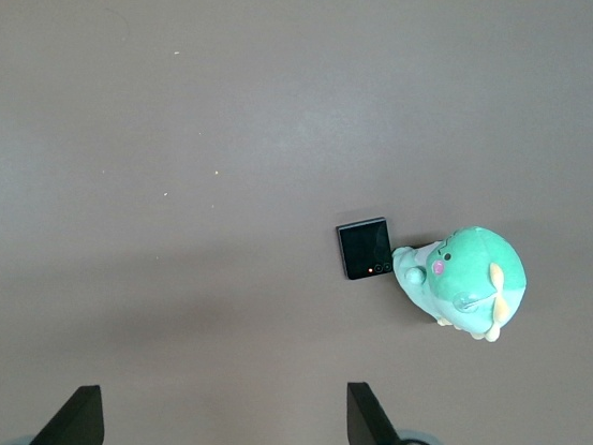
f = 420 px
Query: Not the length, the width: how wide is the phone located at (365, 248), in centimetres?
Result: 7.3 cm
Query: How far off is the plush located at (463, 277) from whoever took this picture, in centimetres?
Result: 45.7 cm
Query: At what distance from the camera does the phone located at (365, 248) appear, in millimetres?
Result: 616 mm
